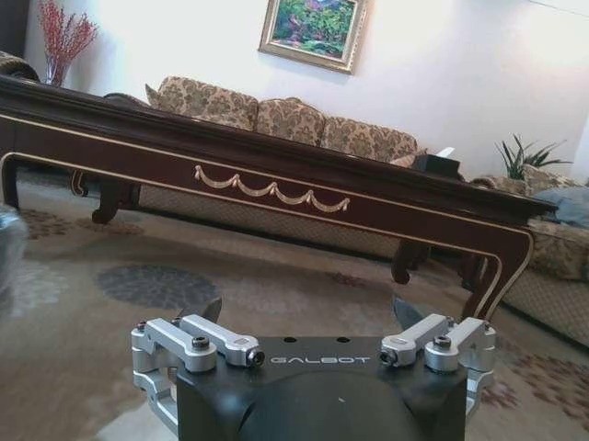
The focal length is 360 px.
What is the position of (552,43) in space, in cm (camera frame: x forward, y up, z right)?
(308.6, 155.0, 226.8)

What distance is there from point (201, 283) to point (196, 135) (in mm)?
493

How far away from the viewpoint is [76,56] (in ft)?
9.291

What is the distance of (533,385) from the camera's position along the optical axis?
3.192ft

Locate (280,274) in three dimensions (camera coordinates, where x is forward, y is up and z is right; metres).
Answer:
(1.526, -0.218, -0.041)

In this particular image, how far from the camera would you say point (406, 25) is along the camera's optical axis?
2.976 metres

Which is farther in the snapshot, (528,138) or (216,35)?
(528,138)

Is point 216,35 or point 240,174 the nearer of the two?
point 240,174

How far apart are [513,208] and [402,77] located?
230.1cm

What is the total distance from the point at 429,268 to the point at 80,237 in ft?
6.766

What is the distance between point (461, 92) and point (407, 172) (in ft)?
8.402

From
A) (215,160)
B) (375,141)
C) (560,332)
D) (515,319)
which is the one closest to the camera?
(215,160)

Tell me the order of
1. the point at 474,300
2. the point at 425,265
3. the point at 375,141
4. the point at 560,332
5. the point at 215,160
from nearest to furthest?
the point at 215,160
the point at 474,300
the point at 560,332
the point at 425,265
the point at 375,141

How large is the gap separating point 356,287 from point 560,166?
2795 millimetres

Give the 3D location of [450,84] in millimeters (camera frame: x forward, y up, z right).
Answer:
(3064, 1183, 1375)

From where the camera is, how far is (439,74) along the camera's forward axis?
3048mm

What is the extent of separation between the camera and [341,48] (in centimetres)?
295.8

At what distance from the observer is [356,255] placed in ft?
7.540

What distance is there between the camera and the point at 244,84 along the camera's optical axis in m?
2.966

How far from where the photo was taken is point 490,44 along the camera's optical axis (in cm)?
304.5

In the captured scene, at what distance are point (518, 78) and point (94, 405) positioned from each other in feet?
12.303

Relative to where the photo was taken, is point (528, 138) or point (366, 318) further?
point (528, 138)

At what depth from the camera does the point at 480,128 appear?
10.258ft
